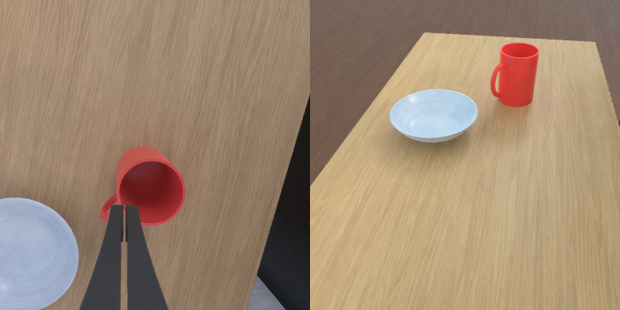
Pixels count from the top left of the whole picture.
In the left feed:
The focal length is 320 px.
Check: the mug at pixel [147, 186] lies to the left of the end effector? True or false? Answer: false
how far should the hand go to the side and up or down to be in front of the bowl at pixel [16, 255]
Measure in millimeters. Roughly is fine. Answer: left: 166, down: 253
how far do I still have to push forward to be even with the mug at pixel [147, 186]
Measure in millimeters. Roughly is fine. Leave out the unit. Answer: 265
